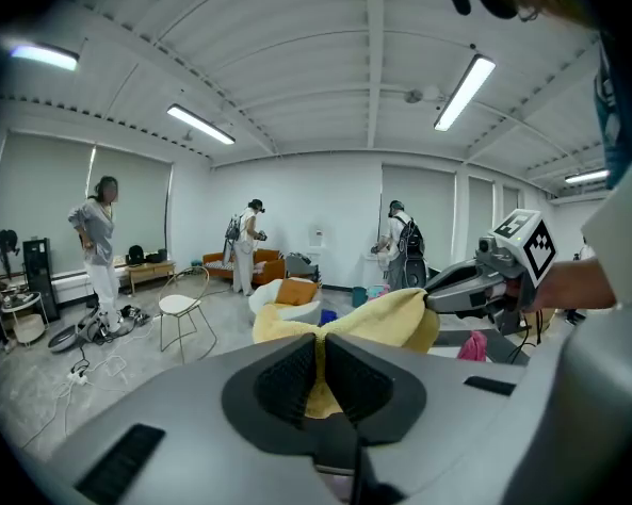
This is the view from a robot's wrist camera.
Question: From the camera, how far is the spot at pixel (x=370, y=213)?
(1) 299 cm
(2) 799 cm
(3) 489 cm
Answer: 1

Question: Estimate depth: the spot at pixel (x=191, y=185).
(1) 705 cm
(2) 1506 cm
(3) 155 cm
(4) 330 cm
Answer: 4

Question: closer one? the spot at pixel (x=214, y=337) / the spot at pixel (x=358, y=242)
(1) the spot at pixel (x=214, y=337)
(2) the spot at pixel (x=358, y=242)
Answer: 1

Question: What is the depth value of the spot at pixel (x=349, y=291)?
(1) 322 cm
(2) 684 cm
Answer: 1

